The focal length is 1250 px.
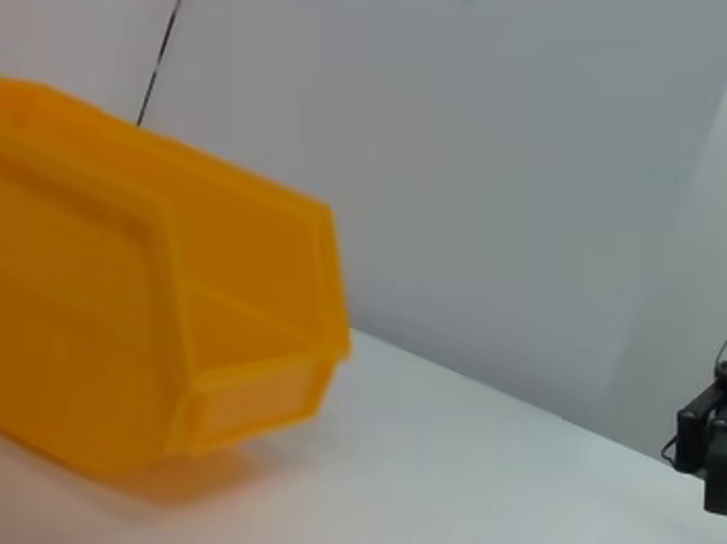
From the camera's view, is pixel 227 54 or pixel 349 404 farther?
pixel 227 54

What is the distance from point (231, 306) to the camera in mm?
610

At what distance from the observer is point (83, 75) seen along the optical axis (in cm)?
87.3

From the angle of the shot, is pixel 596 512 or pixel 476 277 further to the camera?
pixel 476 277

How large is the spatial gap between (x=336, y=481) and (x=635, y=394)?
6.246 feet

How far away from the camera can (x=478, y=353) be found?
926 millimetres

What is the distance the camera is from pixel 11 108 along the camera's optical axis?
64.7 centimetres

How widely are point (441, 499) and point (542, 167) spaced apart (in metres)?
0.343

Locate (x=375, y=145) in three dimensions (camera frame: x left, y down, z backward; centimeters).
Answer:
(-0.9, -9.4, -92.9)

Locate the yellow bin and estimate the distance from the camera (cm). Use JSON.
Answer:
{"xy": [143, 306], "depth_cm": 48.5}

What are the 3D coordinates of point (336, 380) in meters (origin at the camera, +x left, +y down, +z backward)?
(0.016, 0.066, -0.767)

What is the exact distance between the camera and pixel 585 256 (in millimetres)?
900

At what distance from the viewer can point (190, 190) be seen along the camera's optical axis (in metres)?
0.620

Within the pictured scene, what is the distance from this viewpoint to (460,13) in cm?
90.4

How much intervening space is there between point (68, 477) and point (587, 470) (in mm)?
357

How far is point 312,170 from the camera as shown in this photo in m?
0.943

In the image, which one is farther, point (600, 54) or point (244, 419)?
point (600, 54)

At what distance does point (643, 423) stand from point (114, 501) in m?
2.029
